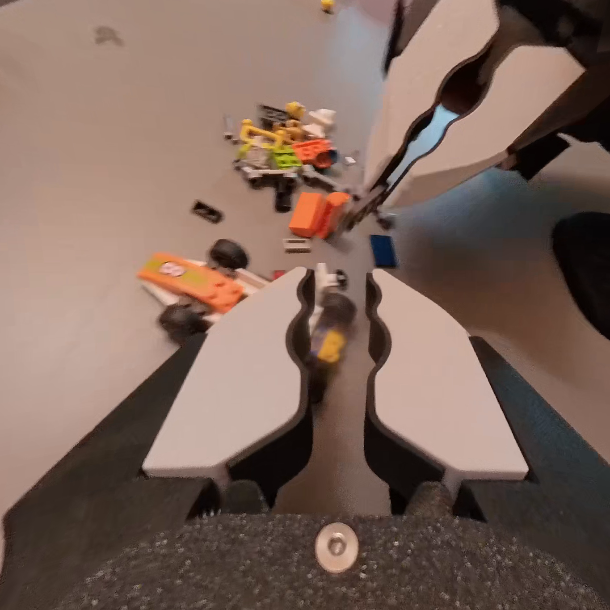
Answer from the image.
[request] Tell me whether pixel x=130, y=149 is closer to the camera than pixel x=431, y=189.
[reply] no
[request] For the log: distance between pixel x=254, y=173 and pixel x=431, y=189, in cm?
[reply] 12.3 centimetres
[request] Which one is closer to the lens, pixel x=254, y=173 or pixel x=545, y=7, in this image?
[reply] pixel x=545, y=7
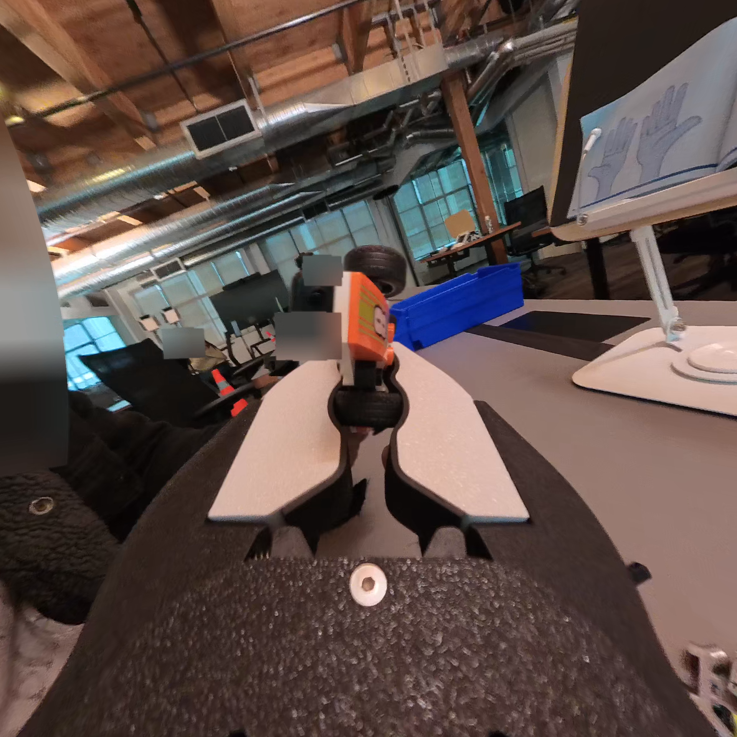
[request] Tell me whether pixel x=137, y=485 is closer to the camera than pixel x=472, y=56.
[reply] yes
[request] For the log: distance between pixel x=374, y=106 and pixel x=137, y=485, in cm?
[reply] 447.0 centimetres
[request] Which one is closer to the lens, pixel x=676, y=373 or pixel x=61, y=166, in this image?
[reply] pixel x=676, y=373
